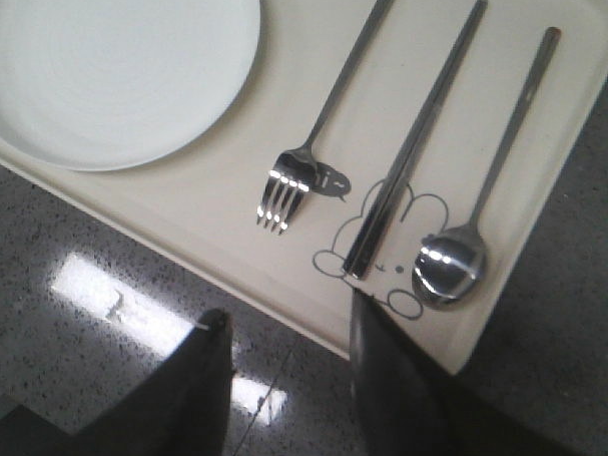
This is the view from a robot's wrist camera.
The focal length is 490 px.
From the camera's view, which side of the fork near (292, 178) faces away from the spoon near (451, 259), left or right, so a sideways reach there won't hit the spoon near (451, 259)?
left
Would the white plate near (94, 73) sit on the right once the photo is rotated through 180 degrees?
yes
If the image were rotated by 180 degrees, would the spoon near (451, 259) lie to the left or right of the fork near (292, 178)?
left
